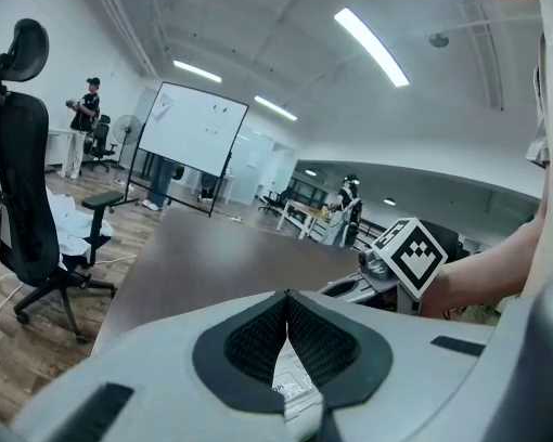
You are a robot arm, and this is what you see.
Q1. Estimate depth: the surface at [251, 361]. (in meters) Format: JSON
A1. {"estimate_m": 0.07}

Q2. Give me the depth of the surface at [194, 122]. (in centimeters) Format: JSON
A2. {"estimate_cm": 161}

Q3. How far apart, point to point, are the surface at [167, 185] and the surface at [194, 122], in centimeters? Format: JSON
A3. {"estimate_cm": 110}

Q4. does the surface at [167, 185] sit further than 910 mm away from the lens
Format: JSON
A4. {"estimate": true}

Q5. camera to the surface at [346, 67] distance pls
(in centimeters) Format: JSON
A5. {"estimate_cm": 237}

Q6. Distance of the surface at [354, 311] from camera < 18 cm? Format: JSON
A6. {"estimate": true}

